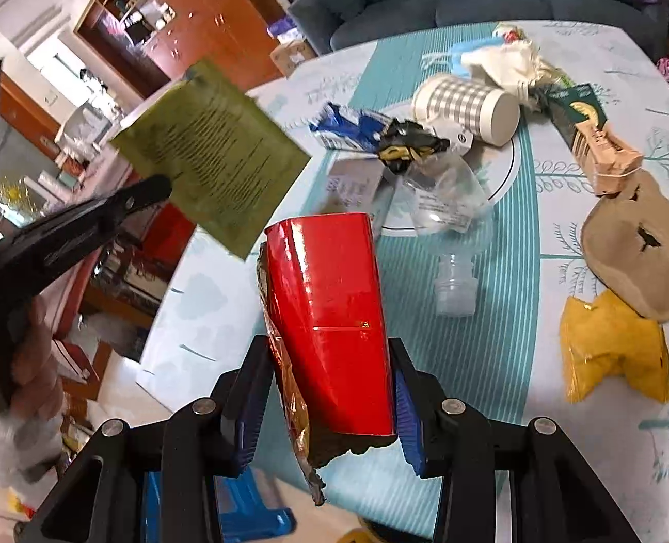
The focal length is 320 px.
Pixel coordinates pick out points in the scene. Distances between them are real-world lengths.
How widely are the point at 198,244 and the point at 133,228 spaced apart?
67.64 inches

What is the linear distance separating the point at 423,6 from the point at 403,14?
0.466 feet

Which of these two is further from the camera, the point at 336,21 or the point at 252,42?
the point at 252,42

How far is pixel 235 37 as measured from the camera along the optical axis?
2235 mm

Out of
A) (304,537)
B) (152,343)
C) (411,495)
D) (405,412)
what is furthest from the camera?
(304,537)

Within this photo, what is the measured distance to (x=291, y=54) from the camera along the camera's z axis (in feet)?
6.907

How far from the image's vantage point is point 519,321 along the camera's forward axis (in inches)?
7.96

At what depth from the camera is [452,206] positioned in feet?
0.810

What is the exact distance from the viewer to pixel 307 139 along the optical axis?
1.448ft

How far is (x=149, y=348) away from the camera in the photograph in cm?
38.2

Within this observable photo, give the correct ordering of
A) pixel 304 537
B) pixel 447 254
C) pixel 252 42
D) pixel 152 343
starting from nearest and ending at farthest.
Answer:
pixel 447 254 → pixel 152 343 → pixel 304 537 → pixel 252 42

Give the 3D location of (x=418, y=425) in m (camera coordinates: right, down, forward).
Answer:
(0.021, 0.039, 0.071)

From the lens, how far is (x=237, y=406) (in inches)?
2.91

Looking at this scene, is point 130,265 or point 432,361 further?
point 130,265

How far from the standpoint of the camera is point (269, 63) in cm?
247.0

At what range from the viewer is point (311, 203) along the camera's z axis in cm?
36.4

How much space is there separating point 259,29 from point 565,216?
2973mm

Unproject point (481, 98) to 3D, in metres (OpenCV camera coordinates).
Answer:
(0.145, -0.167, 0.250)

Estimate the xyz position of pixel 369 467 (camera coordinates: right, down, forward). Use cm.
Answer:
(2.7, 14.5, 20.0)

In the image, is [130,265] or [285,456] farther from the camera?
[130,265]

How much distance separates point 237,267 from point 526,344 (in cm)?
31.5

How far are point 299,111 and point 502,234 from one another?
420 mm

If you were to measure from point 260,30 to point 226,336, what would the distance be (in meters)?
2.909
